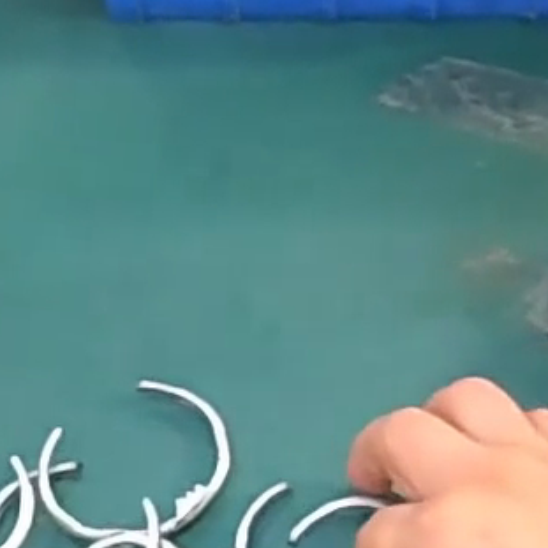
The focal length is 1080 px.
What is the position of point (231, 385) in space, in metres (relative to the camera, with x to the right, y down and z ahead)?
(-0.016, 0.041, 0.401)

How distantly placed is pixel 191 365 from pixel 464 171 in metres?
0.146

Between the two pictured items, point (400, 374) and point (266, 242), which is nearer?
point (400, 374)

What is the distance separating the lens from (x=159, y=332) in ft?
1.367

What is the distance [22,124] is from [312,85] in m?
0.133

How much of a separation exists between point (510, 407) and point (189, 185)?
0.191 metres

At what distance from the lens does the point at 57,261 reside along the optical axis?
1.433 feet

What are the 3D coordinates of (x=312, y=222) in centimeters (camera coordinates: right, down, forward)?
(1.6, -2.1, 44.8)

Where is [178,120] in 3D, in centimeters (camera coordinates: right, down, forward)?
(-4.3, -6.9, 48.4)

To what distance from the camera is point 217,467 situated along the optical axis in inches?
14.77

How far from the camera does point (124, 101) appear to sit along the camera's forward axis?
495 millimetres

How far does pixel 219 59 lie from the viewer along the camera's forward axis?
0.509m

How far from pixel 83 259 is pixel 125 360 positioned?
0.175ft

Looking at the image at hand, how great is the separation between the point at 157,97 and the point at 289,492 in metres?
0.207

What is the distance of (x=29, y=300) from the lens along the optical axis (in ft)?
1.393

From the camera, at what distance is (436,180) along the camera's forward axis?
455 millimetres

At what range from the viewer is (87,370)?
405 millimetres

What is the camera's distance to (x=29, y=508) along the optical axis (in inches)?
14.10

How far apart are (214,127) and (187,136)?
1.3cm
